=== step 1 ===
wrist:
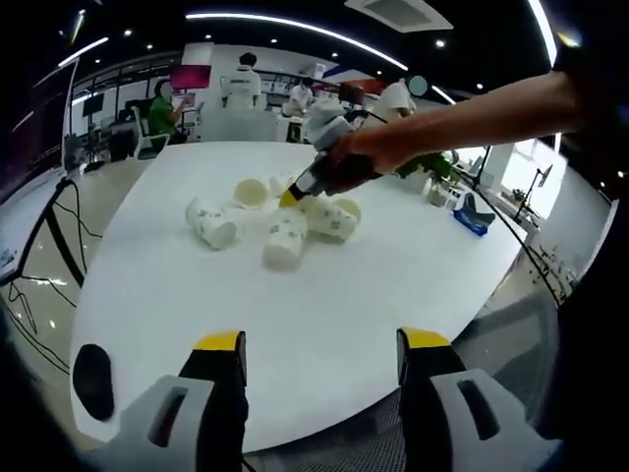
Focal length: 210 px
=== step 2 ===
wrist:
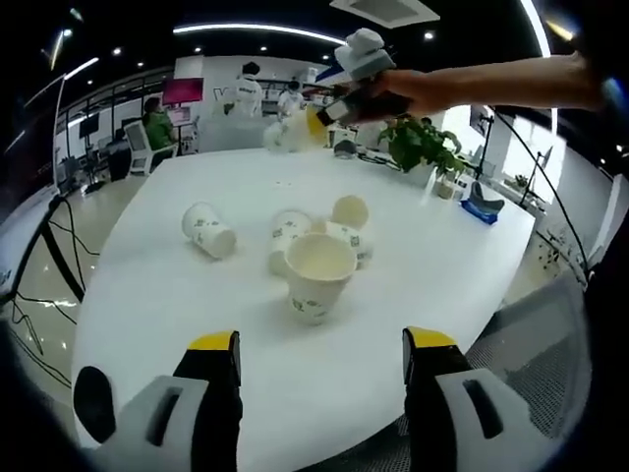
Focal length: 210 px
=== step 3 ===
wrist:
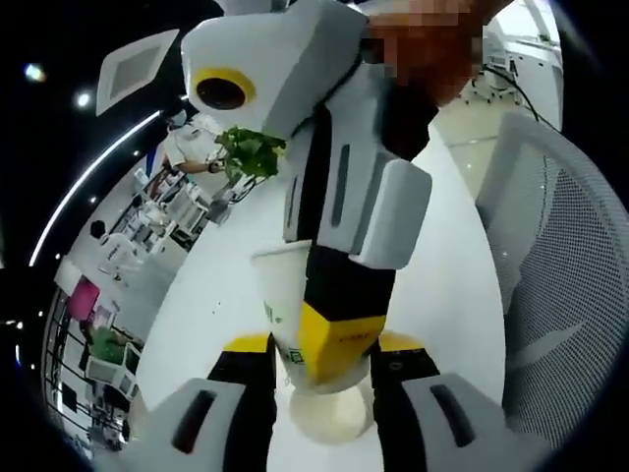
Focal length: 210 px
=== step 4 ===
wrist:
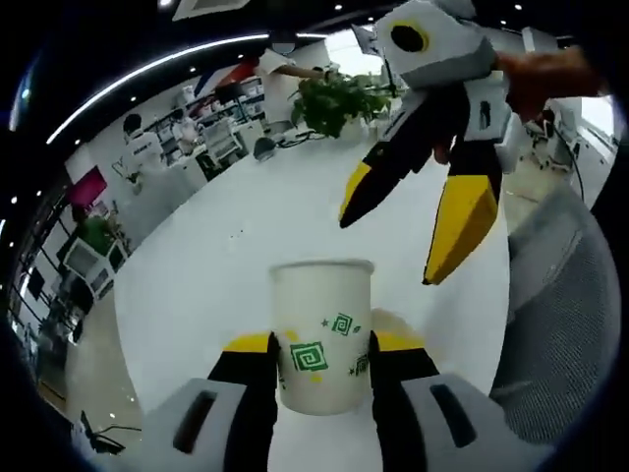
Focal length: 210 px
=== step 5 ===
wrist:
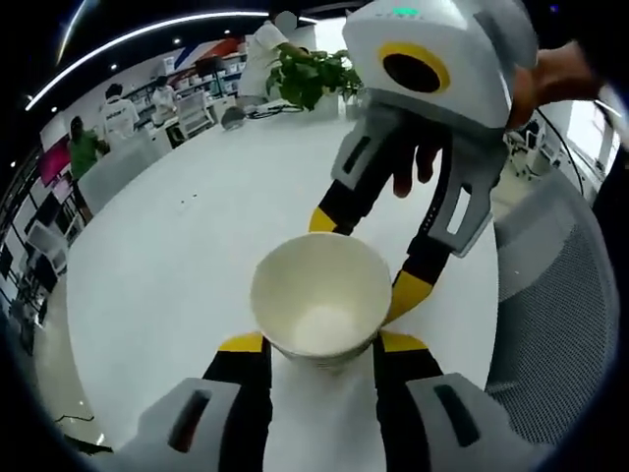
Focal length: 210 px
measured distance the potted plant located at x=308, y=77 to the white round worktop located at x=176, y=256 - 62.3 cm
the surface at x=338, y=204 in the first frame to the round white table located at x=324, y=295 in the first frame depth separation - 13.3 cm
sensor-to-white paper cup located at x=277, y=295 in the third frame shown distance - 9.0 cm
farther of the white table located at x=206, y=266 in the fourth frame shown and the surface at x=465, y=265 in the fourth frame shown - the white table located at x=206, y=266 in the fourth frame shown
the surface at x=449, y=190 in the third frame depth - 33.4 cm
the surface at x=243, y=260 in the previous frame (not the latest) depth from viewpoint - 43.1 cm
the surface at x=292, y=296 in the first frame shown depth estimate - 29.7 cm
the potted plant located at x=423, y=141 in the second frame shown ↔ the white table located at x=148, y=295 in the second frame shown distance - 93.2 cm
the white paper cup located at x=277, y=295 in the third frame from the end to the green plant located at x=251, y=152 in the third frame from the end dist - 67.6 cm
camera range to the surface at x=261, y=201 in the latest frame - 36.9 cm
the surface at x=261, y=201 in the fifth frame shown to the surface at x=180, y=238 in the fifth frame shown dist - 17.2 cm
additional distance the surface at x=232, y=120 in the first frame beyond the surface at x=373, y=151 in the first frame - 67.3 cm
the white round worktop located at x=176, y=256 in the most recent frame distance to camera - 29.2 cm
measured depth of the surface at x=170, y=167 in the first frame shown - 58.3 cm
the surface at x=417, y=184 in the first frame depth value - 84.4 cm
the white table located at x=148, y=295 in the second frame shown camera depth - 22.2 cm
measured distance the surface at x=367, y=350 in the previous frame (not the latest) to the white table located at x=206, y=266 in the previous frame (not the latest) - 47.0 cm
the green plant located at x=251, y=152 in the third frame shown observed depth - 65.0 cm
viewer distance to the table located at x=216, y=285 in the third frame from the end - 56.4 cm
